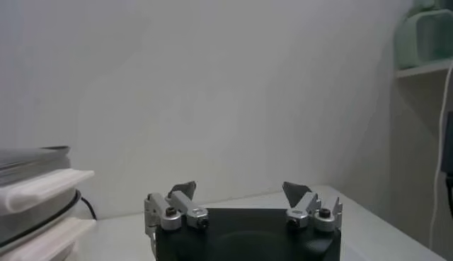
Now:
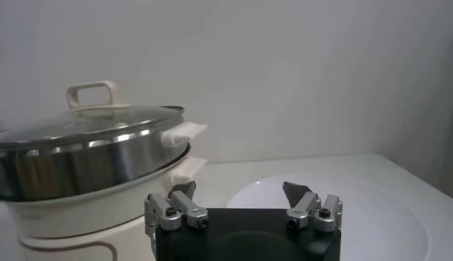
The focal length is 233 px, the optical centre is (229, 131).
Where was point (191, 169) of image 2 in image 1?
[55, 243]
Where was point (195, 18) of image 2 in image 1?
[115, 42]
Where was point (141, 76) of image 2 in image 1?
[48, 109]
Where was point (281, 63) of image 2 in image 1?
[216, 91]
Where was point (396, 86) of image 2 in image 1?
[336, 112]
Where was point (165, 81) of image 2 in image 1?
[79, 115]
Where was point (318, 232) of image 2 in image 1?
on the gripper
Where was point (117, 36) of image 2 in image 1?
[12, 61]
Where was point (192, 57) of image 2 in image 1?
[112, 86]
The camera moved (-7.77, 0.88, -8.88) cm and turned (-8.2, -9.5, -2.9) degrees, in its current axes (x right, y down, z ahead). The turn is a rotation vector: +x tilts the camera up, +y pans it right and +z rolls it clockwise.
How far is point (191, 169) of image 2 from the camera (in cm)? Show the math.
In image 1: (55, 243)
Lens distortion: small
Without the rotation = (55, 243) rotated by (8.2, 9.5, 2.9) degrees = (112, 189)
Parallax in x = 112 - 191 = -79 px
Pixels from centre = 112 - 229 = -117 px
Depth = (focal length · move right - pixels from centre · move ahead) / parallax = (233 · (-7.77) - (-117) · (-8.88)) / (-79) = (-1810.41 - 1038.96) / (-79) = -2849.37 / (-79) = 36.1 cm
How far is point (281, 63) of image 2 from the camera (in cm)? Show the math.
In image 1: (216, 91)
Lens distortion: small
Without the rotation = (216, 91) rotated by (8.2, 9.5, 2.9) degrees = (258, 56)
Parallax in x = 258 - 281 = -23 px
Pixels from centre = 258 - 229 = 29 px
Depth = (focal length · move right - pixels from centre · move ahead) / parallax = (233 · (-7.77) - 29 · (-8.88)) / (-23) = (-1810.41 - (-257.52)) / (-23) = -1552.89 / (-23) = 67.5 cm
